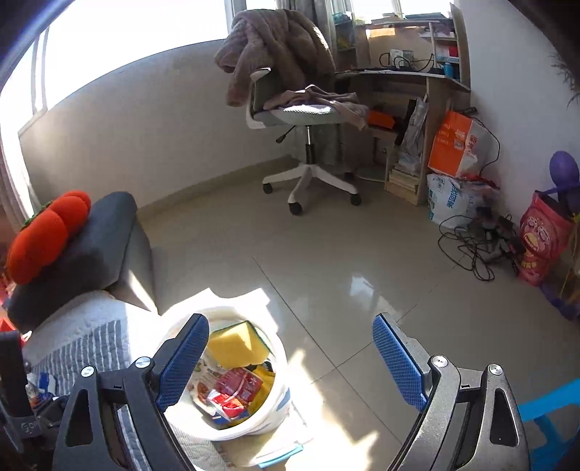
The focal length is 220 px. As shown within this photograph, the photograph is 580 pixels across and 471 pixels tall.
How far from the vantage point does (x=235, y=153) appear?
1.34 meters

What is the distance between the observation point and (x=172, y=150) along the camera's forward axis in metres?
1.12

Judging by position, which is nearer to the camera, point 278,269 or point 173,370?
point 173,370

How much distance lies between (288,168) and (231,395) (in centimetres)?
147.0

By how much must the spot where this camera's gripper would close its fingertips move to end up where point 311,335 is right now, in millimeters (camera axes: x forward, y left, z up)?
(443, -52, -180)

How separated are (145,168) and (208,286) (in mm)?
937

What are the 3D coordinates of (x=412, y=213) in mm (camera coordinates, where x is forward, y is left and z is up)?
(966, -592, 201)

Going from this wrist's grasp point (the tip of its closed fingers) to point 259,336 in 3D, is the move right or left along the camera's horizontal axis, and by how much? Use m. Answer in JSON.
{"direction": "left", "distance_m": 0.044}

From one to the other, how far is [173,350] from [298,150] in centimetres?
154.9

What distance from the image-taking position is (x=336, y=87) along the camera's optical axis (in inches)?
41.17

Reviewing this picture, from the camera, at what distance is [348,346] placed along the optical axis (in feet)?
1.75

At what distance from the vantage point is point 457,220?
0.81 m

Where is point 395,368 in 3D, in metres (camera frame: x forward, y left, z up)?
(0.080, -0.045, -0.049)

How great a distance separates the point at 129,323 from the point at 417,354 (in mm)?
446

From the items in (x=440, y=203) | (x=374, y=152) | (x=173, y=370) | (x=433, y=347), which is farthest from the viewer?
(x=374, y=152)

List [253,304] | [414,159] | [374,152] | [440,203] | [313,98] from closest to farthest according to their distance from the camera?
[253,304] → [313,98] → [440,203] → [414,159] → [374,152]

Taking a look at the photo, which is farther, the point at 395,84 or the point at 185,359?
the point at 395,84

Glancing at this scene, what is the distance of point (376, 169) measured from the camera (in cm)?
140.8

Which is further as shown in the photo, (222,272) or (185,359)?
(222,272)

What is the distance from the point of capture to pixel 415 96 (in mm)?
904

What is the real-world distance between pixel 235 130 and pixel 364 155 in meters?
0.89

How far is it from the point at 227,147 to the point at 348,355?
1.35m

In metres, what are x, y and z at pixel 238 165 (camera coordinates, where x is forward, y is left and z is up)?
(1.393, 0.356, 0.601)

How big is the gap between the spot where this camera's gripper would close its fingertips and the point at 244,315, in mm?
178

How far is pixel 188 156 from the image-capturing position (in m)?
1.19

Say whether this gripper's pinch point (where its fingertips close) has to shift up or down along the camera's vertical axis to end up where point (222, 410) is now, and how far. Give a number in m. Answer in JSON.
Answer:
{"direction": "down", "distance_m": 0.170}

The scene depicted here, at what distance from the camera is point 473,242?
75.9 cm
